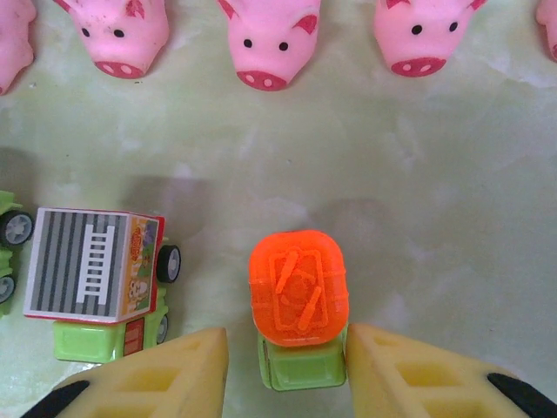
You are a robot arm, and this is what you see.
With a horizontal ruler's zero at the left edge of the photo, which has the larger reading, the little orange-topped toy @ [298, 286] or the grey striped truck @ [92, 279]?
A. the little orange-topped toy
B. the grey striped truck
A. the little orange-topped toy
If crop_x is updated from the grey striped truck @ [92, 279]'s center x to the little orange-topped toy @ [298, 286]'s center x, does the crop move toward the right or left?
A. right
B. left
A. right
